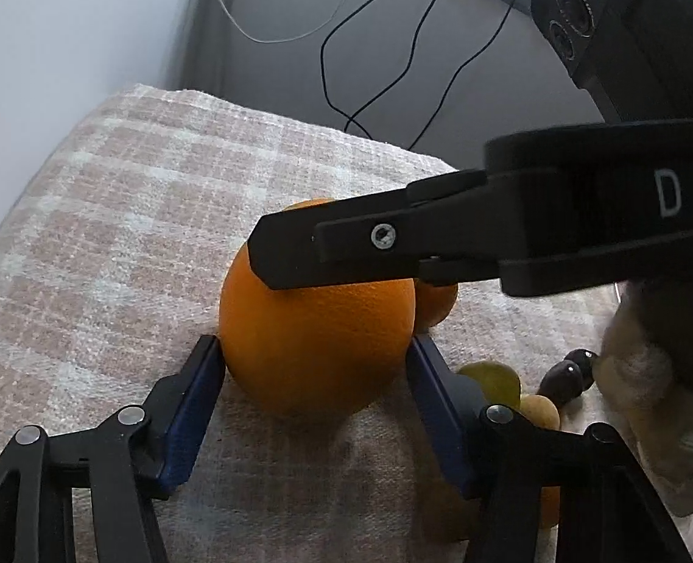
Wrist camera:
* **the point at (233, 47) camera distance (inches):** 17.0
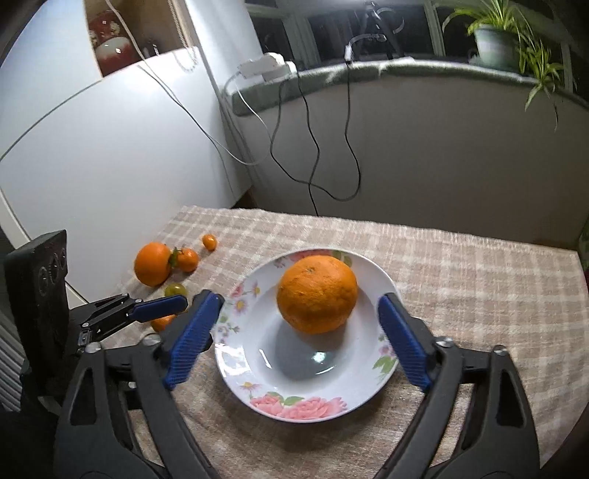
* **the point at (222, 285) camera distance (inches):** 11.6
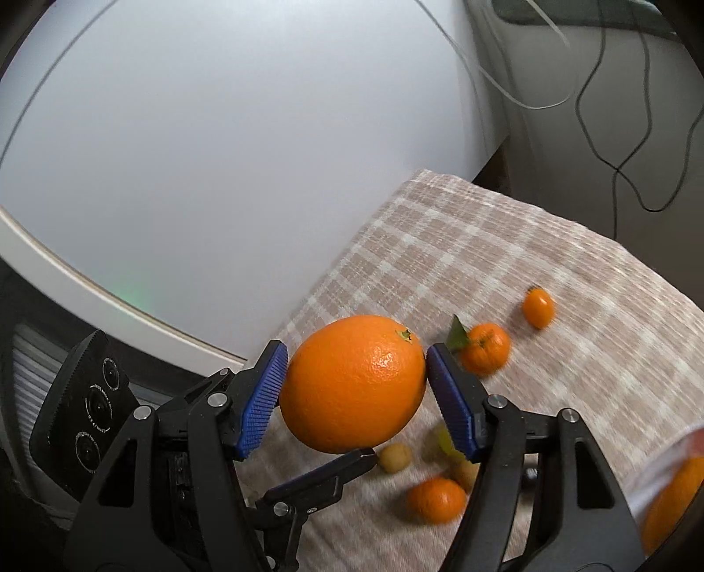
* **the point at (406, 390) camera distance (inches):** 4.0
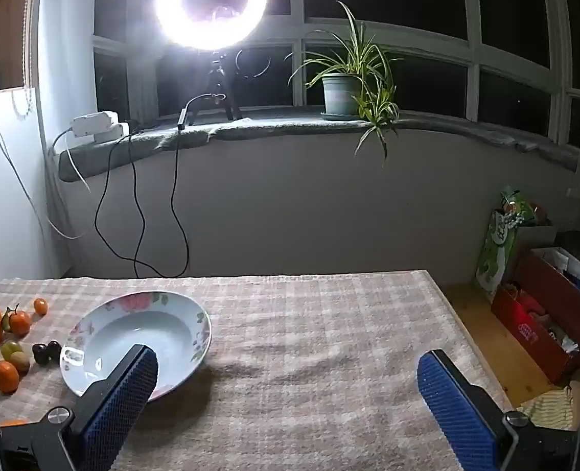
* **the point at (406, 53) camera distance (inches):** 49.2
